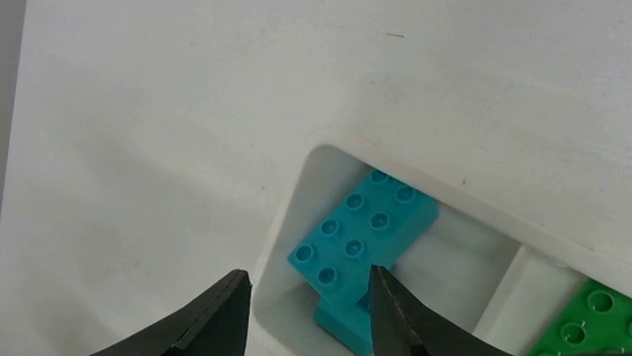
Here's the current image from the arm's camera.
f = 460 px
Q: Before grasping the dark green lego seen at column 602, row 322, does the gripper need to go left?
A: No
